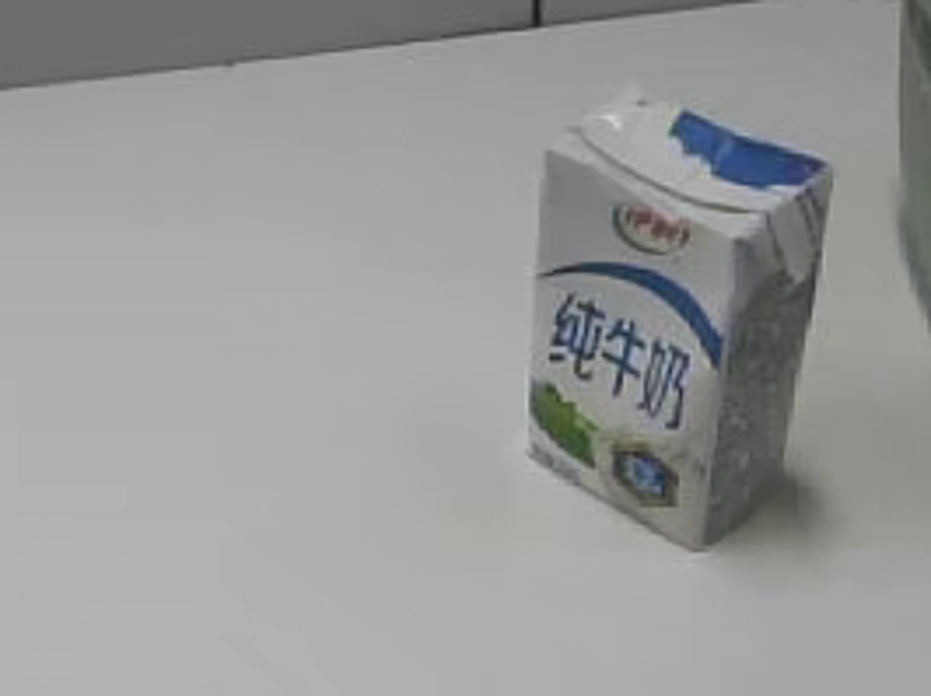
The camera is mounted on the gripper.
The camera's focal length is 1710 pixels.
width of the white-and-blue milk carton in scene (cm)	6.9
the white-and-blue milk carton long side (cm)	11.0
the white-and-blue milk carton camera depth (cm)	42.4
